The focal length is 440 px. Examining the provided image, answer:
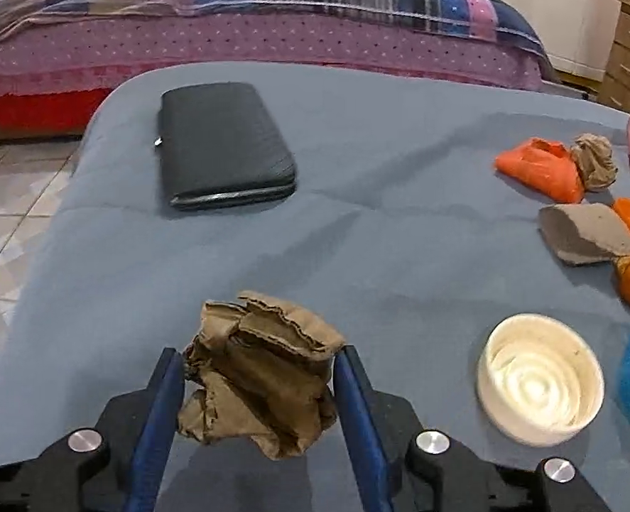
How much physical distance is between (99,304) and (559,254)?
0.26 meters

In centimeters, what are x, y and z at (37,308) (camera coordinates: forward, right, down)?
(18.0, -13.3, 2.6)

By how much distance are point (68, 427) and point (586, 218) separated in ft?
0.97

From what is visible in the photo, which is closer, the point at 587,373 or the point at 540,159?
the point at 587,373

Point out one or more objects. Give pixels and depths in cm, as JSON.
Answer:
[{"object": "black wallet", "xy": [221, 147], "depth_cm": 27.5}, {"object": "crumpled brown paper wad", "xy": [272, 339], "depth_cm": 11.8}]

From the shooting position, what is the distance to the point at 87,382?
0.503 ft

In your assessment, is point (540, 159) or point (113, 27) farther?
point (113, 27)

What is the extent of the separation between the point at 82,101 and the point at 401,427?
54.03 inches

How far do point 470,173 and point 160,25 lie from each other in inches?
41.23

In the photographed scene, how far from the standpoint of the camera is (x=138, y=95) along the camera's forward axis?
1.161 ft

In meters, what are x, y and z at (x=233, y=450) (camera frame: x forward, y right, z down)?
(0.143, -0.027, 0.069)

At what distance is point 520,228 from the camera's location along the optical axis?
0.866ft

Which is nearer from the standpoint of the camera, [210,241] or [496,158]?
[210,241]

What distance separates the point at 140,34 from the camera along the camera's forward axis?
1.03 metres

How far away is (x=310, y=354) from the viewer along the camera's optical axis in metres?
0.12

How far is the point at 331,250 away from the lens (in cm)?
22.5

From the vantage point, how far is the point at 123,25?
1.00m

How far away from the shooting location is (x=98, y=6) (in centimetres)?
96.5
